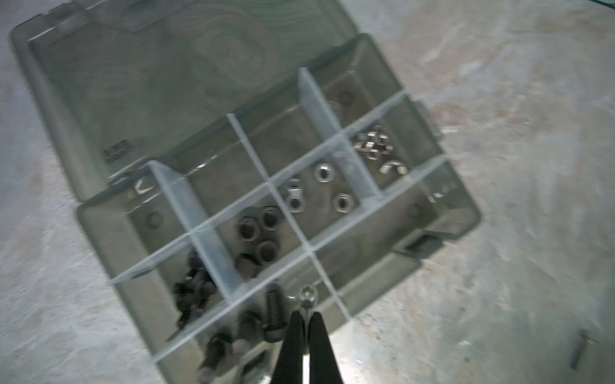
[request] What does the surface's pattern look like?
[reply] It has a mottled, stone-like pattern in pale grey and brownish tones.
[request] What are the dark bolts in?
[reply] They are in compartments of a clear plastic organizer box.
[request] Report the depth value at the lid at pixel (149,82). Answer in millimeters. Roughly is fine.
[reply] The camera is 230mm from the lid at pixel (149,82).
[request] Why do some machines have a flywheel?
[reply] A flywheel stores rotational energy and helps keep the machine's speed steady.
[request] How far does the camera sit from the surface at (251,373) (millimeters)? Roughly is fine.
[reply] It's about 177mm away.
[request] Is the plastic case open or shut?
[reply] The plastic case is open.
